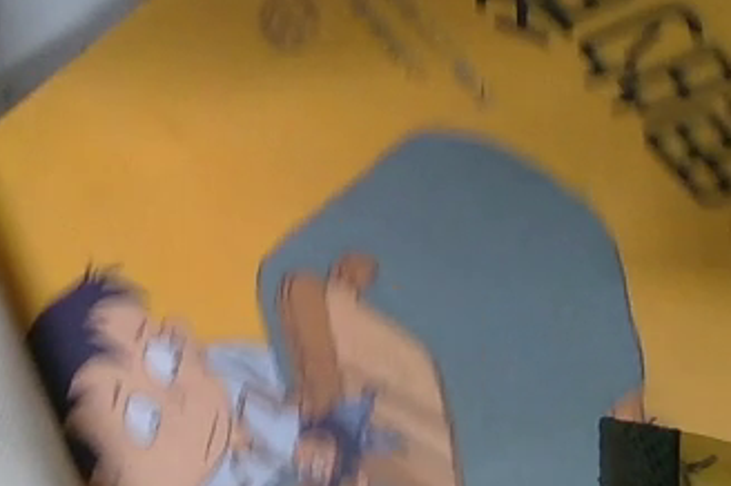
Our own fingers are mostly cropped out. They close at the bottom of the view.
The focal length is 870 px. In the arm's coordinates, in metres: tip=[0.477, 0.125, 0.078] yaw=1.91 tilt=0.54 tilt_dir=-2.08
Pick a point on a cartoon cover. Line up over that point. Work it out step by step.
Cartoon cover: pixel (449, 348)
Spot straight below the gripper: (382, 368)
Gap right in the picture ~ 0.010 m
Gap up in the picture ~ 0.004 m
Picture right, in the arm's axes = (cos(yaw), sin(yaw)) = (cos(1.91), sin(1.91)) = (-0.333, 0.943)
Picture up, in the arm's axes = (-sin(yaw), cos(yaw)) = (-0.943, -0.333)
Move = gap right * picture right + gap up * picture up = 0.010 * (-0.333, 0.943) + 0.004 * (-0.943, -0.333) = (-0.007, 0.008) m
Goal = tip + move = (0.477, 0.125) + (-0.007, 0.008) = (0.470, 0.133) m
Distance to move = sqrt((-0.007)**2 + 0.008**2) = 0.011 m
Lined up to begin with (within 0.02 m)? 0.011 < 0.02, so yes
